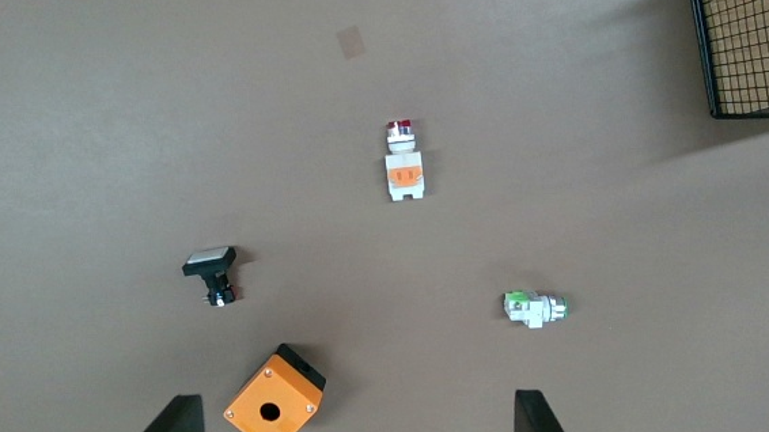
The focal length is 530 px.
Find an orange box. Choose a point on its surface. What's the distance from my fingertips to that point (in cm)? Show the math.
Where the fingertips would meet: at (362, 404), depth: about 16.4 cm
Orange box: at (280, 397), depth: about 55.4 cm
Forward = object depth - fingertip depth = 55.4 - 16.4 = 39.0 cm
Right of the fingertips: about -11.1 cm
Down from the fingertips: about 14.0 cm
Straight-line distance = sqrt(forward^2 + right^2 + down^2) = sqrt(39.0^2 + (-11.1)^2 + 14.0^2) = 42.9 cm
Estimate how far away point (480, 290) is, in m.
0.594
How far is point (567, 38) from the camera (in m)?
0.545
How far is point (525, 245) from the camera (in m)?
0.584
